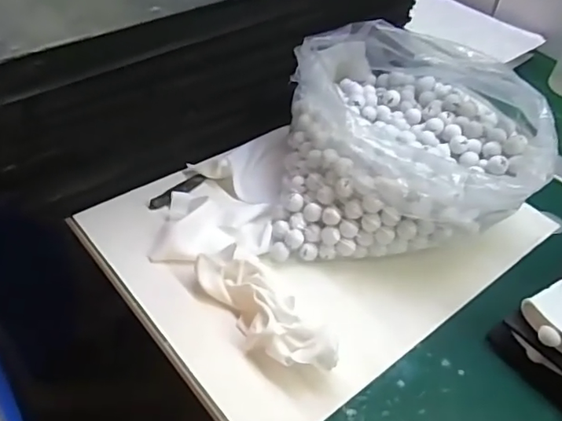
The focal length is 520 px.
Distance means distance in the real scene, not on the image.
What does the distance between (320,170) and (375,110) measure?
0.368ft

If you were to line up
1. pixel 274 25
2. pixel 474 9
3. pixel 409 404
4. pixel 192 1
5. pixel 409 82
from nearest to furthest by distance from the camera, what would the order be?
pixel 409 404, pixel 192 1, pixel 274 25, pixel 409 82, pixel 474 9

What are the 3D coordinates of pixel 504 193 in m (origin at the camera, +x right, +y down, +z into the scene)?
(0.180, -0.013, 0.434)

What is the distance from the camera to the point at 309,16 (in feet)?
1.75

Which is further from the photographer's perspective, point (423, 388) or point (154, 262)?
point (154, 262)

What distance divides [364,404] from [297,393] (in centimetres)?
4.9

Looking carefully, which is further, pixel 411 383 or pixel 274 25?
pixel 274 25

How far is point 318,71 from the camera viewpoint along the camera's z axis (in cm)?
47.7

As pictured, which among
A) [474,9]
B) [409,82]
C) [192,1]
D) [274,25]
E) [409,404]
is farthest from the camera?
[474,9]

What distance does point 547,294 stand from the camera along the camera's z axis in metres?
0.41

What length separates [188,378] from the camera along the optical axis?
0.38 m

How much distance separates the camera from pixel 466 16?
84.0 cm

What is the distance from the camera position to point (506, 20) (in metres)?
0.83

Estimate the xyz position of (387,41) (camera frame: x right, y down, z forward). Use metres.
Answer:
(0.104, -0.168, 0.534)

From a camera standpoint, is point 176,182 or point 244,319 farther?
point 176,182

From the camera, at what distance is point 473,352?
1.356 ft

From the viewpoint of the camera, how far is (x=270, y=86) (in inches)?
21.63

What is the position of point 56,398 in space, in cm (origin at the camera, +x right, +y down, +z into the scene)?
(-47.5, 39.8, 104.6)

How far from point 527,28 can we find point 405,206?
53.2 centimetres

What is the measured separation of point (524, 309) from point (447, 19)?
1.871ft

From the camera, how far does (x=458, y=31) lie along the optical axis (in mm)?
794

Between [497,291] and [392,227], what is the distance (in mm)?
113

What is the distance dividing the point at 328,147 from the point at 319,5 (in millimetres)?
166
